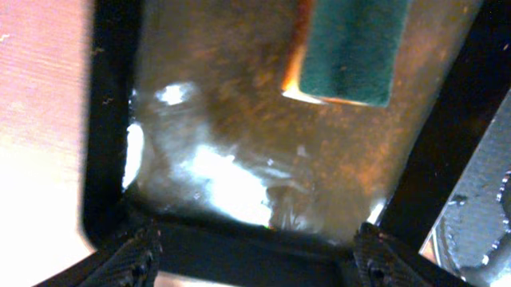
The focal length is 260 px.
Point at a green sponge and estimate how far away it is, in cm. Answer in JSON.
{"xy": [351, 51], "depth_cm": 12.0}
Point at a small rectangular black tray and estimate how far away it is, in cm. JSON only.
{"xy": [112, 119], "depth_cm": 14.1}
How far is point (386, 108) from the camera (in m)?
0.154
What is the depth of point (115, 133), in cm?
14.5
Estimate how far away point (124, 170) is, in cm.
16.5
